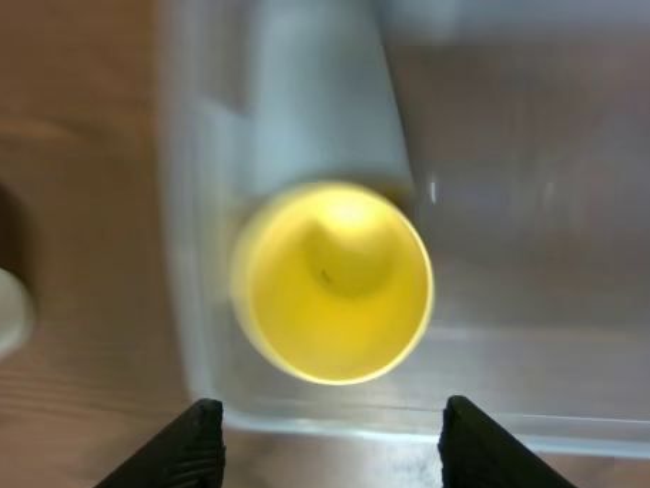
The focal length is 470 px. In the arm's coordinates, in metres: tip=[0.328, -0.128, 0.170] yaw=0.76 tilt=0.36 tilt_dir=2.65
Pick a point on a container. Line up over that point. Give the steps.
Container: at (589, 113)
Where the gripper would land: (356, 280)
Error right in the picture: about 0.123 m
Error up in the picture: about 0.093 m
Picture right, in the arm's axes = (cos(yaw), sin(yaw)) = (cos(0.76), sin(0.76)) = (0.725, 0.689)
Picture up, in the arm's axes = (-sin(yaw), cos(yaw)) = (-0.689, 0.725)
Move = error right * picture right + error up * picture up = 0.123 * (0.725, 0.689) + 0.093 * (-0.689, 0.725) = (0.025, 0.152) m
Goal = tip + move = (0.328, -0.128) + (0.025, 0.152) = (0.353, 0.024) m
Distance to move = sqrt(0.025^2 + 0.152^2) = 0.154 m
Lined up before moving (within 0.02 m)? 0.154 >= 0.02, so no
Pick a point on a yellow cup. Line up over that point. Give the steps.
Yellow cup: at (332, 268)
Where the gripper would land: (356, 280)
Error right in the picture: about -0.012 m
Error up in the picture: about 0.009 m
Picture right, in the arm's axes = (cos(yaw), sin(yaw)) = (cos(0.76), sin(0.76)) = (0.725, 0.689)
Picture up, in the arm's axes = (-sin(yaw), cos(yaw)) = (-0.689, 0.725)
Move = error right * picture right + error up * picture up = -0.012 * (0.725, 0.689) + 0.009 * (-0.689, 0.725) = (-0.015, -0.002) m
Goal = tip + move = (0.328, -0.128) + (-0.015, -0.002) = (0.313, -0.130) m
Distance to move = sqrt((-0.015)^2 + (-0.002)^2) = 0.015 m
Lined up before moving (within 0.02 m)? 0.015 < 0.02, so yes
